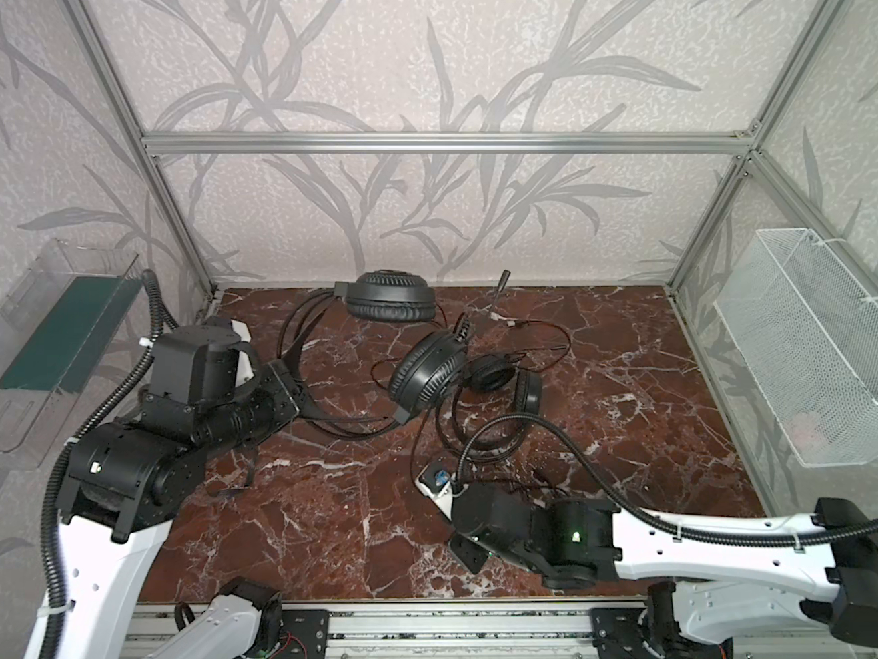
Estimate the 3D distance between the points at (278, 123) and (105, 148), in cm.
31.0
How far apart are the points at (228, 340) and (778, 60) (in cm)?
103.4
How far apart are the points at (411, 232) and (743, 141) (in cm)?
69.6
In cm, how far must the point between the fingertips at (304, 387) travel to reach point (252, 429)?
13.6
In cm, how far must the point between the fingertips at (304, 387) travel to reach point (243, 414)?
14.5
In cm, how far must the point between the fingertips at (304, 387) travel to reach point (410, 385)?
18.1
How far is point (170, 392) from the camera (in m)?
0.409
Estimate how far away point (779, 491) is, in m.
0.934
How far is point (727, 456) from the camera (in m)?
0.950
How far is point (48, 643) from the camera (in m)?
0.349
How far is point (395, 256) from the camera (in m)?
1.213
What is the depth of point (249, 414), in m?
0.493
